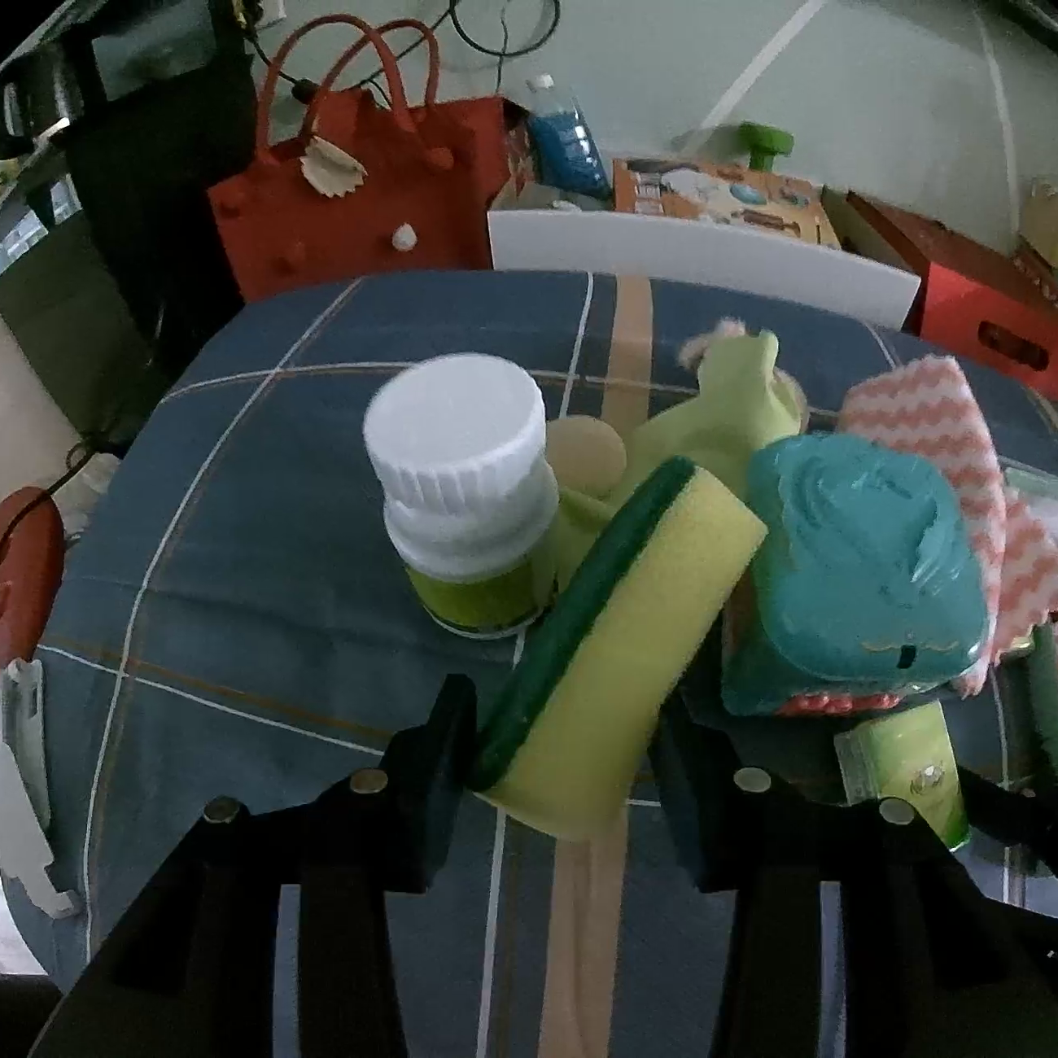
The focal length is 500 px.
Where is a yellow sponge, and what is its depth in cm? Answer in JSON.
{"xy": [571, 721], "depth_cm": 9.6}
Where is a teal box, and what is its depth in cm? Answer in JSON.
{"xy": [865, 574], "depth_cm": 11.7}
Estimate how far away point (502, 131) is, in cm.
36.4
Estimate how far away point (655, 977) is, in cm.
12.9
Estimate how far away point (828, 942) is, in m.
0.126
